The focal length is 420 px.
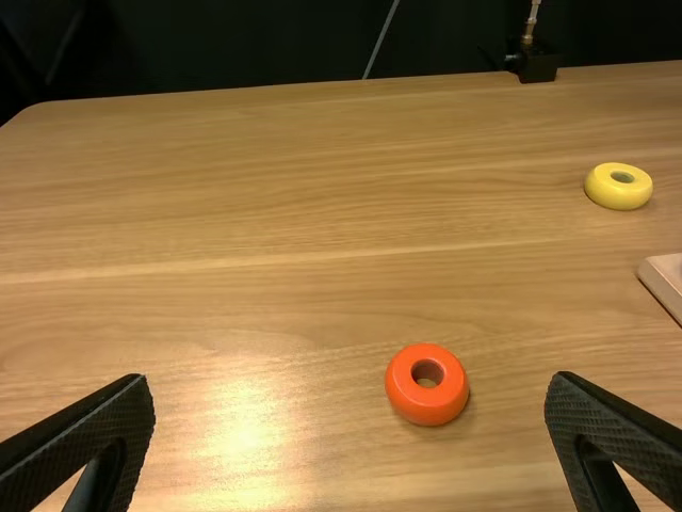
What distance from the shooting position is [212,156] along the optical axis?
1.423 ft

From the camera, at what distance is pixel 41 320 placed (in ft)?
0.91

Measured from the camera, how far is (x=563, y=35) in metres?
0.65

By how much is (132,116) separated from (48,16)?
20.2 cm

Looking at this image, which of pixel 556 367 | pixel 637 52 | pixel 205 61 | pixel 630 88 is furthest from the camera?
pixel 637 52

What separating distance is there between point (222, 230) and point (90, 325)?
0.384 ft

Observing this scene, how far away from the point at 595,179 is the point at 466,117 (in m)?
0.17

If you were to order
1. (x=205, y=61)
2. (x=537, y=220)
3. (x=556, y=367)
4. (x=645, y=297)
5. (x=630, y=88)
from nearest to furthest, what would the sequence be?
(x=556, y=367) → (x=645, y=297) → (x=537, y=220) → (x=630, y=88) → (x=205, y=61)

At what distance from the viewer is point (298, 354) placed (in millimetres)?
250

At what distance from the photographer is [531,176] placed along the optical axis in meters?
0.38

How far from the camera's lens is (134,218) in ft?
1.18

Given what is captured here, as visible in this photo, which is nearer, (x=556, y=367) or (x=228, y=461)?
(x=228, y=461)

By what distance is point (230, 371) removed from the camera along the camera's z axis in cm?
24.3

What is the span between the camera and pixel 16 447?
6.1 centimetres

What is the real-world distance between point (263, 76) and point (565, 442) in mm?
657

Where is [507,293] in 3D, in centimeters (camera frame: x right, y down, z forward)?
(10.9, 2.7, 27.7)

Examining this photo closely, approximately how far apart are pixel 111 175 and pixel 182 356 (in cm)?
25.5

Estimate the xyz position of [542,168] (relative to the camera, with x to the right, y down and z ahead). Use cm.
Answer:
(18.6, -8.1, 38.9)

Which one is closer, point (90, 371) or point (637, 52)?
point (90, 371)

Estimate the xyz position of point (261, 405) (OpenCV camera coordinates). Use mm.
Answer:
(-45, 83, 227)

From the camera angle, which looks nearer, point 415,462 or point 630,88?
point 415,462

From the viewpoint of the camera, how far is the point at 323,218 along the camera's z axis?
0.35 metres

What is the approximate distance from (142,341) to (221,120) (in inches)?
12.69
